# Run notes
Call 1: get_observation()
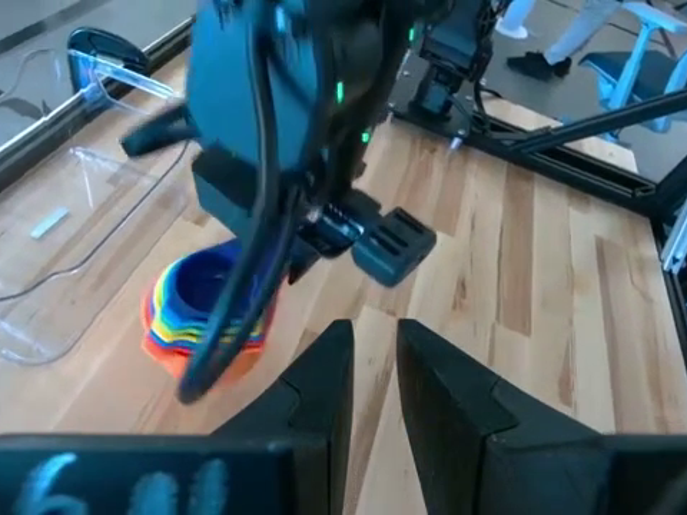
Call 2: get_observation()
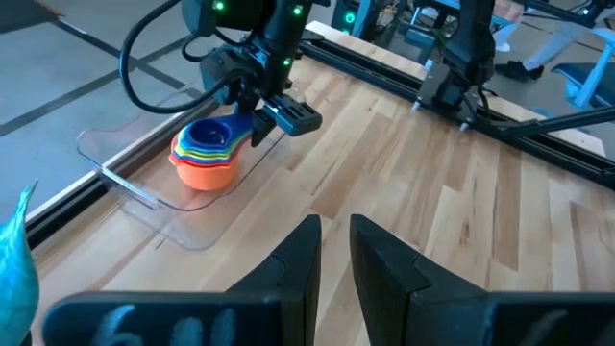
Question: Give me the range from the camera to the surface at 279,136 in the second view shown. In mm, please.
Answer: 536

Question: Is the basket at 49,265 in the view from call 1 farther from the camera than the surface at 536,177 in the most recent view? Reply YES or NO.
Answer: NO

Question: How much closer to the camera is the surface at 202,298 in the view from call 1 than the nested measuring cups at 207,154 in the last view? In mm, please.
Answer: 82

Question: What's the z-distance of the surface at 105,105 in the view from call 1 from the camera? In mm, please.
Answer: 546

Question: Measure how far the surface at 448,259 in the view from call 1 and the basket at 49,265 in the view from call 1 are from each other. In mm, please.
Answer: 400

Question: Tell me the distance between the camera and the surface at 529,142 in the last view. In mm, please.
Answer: 635

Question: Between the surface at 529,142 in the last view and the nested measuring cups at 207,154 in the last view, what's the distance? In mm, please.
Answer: 634

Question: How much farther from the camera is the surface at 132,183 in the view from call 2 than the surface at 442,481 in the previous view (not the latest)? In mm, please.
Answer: 350

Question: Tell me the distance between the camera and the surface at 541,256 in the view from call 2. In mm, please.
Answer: 470

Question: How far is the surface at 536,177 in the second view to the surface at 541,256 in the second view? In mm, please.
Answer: 191

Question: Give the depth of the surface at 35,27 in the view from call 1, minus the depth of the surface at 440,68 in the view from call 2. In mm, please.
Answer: 1361

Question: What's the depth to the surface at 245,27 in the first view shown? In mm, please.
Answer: 165

